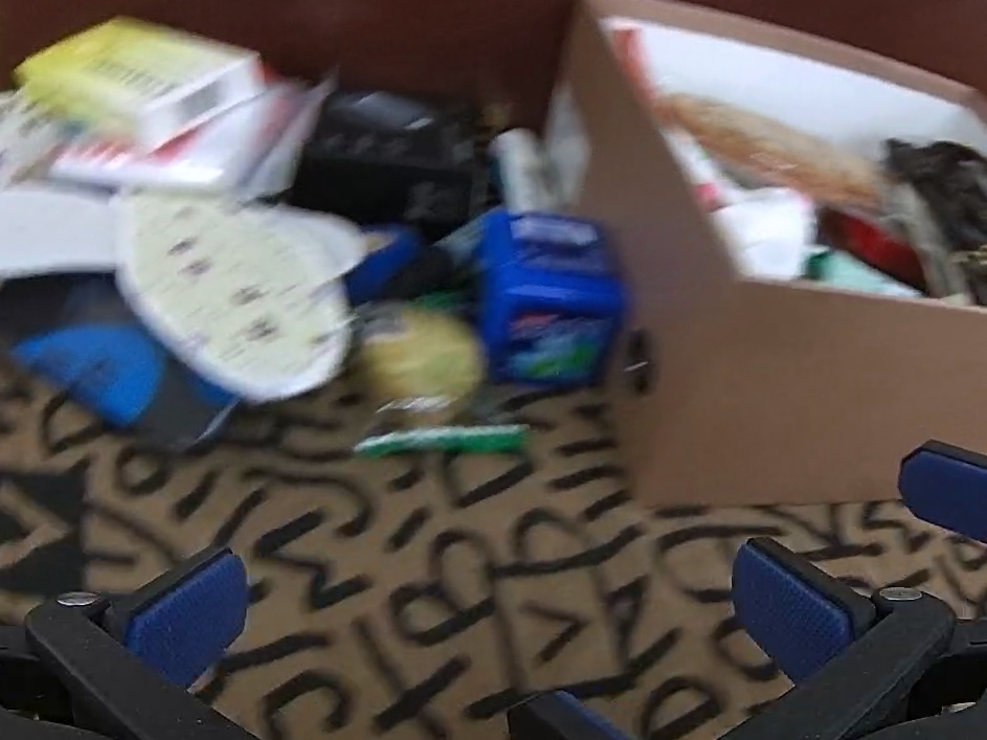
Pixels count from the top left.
For the brown cardboard box at column 859, row 408, the stationary target, which direction must the yellow-white carton at column 142, row 84 be moved horizontally in the image? Answer in JSON.
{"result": "right"}
Find the round yellow packet in the image. Is the brown cardboard box at column 859, row 408 to the right or left of it? Answer in JSON.
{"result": "right"}
Given that the blue box at column 551, row 298 won't move, must the black box at column 394, row 157 go left or right to reach it? Answer in JSON.
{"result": "right"}
From this view, does the round yellow packet appear wider than 3 cm? Answer in JSON.
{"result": true}
If the robot picked up the yellow-white carton at column 142, row 84 and carried it over to the round yellow packet, would it move up or down in the image? Answer in JSON.
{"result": "down"}
